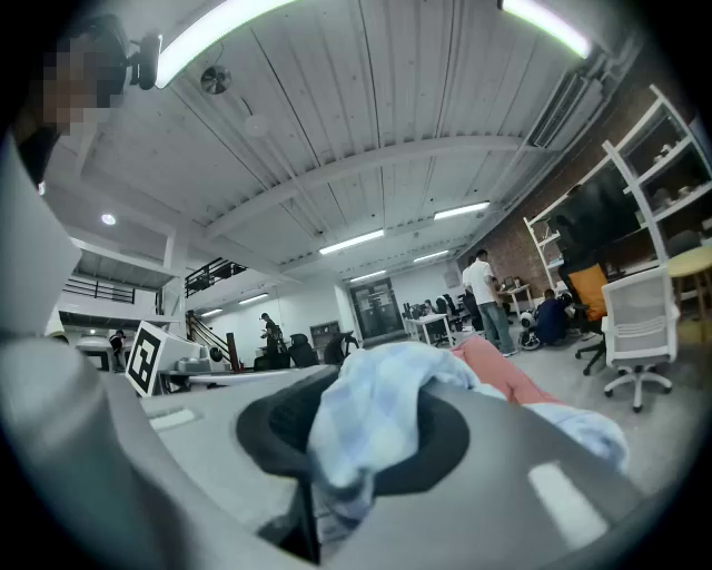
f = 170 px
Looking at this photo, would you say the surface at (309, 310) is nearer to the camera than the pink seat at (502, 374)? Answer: No.
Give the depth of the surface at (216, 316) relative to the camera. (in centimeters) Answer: Around 433.0 centimeters.
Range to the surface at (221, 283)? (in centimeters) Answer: Around 390.2 centimeters.
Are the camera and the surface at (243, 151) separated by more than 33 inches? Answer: Yes.
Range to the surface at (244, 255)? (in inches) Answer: Around 113.1 inches.
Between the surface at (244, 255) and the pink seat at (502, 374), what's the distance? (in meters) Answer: Around 3.791 meters.
